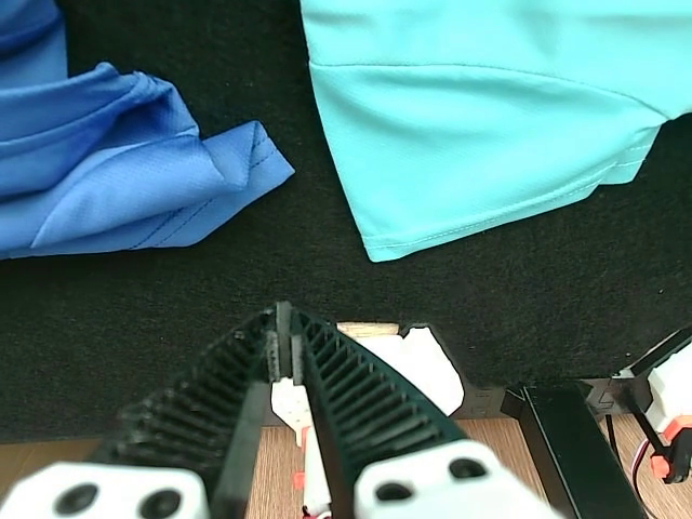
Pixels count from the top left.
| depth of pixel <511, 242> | 28.4 cm |
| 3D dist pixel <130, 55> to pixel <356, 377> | 17.8 cm |
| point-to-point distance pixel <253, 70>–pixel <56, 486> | 18.9 cm |
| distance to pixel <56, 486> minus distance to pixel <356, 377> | -3.2 cm |
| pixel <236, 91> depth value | 22.7 cm |
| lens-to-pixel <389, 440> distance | 8.7 cm |
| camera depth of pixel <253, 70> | 22.1 cm |
